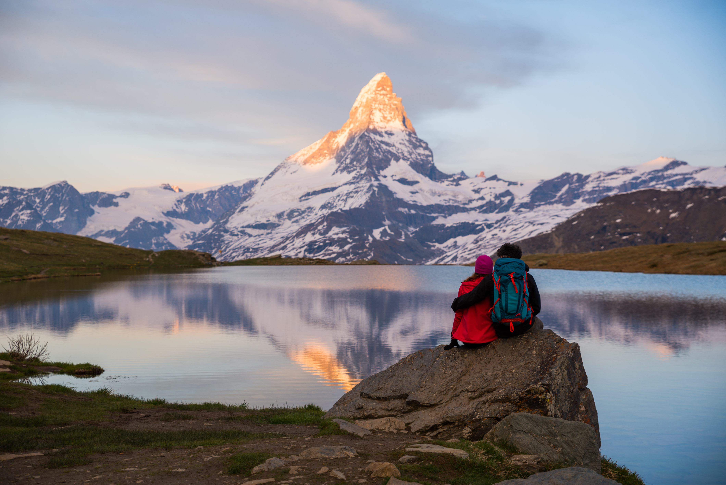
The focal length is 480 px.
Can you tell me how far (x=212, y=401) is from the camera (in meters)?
27.3

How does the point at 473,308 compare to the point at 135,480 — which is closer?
the point at 135,480

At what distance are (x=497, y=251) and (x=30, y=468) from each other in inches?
596

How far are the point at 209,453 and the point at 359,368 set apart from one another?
2480 cm

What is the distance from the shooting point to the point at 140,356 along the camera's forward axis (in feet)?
134

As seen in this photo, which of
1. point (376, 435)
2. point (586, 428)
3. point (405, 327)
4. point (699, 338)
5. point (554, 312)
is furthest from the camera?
point (554, 312)

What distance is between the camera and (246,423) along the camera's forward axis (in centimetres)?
1997

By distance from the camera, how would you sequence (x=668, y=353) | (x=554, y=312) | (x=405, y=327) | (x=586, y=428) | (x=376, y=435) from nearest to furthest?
1. (x=586, y=428)
2. (x=376, y=435)
3. (x=668, y=353)
4. (x=405, y=327)
5. (x=554, y=312)

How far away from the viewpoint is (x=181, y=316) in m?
67.1

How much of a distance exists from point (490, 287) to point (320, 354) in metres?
29.0

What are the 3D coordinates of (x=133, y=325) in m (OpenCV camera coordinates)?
(-27.45, 9.96, 57.50)

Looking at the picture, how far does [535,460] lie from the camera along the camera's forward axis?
12898 mm

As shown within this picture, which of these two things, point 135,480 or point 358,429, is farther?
point 358,429

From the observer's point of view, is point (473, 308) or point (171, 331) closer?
point (473, 308)

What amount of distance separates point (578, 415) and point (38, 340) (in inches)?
1521

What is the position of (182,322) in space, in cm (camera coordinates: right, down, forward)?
(-2292, 1023, 6122)

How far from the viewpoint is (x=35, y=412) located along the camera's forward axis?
64.6ft

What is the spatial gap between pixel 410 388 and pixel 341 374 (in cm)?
1769

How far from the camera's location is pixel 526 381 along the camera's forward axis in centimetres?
1568

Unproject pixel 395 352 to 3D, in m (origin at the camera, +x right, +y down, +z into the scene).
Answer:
(2.96, 10.05, 43.81)

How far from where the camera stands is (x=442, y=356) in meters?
18.8

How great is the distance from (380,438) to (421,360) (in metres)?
4.27

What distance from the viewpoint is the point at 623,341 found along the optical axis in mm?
47250
